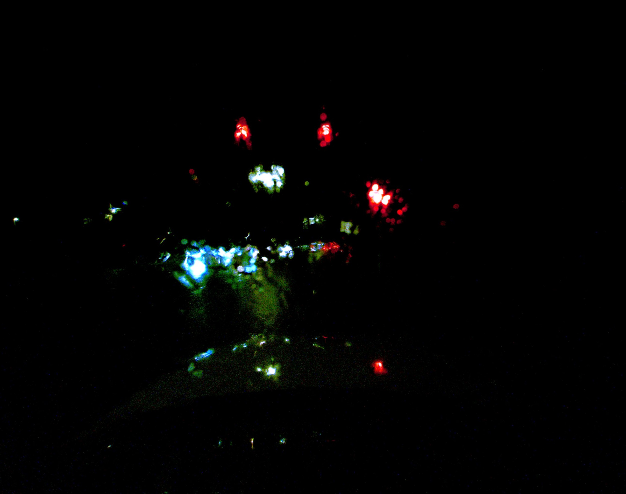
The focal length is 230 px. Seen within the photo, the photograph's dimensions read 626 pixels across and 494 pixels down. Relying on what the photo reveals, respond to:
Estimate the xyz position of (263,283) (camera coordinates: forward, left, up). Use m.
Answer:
(9.72, 2.25, -1.55)

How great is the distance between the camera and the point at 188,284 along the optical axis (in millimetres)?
9769

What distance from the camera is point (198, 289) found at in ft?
27.9

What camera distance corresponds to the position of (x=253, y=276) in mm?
12456

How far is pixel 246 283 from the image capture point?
9616 mm

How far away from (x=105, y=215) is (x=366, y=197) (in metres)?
31.0

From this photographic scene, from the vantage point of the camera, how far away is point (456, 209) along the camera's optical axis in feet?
16.9

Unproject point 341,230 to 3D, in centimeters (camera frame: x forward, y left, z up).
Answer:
(2458, -253, 151)

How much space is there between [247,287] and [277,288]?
4.04ft

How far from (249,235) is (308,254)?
5140 cm

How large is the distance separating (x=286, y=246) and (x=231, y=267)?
1461 inches

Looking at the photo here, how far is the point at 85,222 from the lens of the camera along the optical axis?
83.6 feet

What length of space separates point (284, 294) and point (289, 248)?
161 feet

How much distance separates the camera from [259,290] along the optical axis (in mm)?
8065

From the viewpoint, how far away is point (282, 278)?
35.6ft

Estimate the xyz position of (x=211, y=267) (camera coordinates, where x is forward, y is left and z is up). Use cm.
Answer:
(1806, 813, -164)

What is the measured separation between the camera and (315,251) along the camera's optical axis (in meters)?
70.9

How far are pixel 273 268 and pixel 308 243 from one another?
179 feet
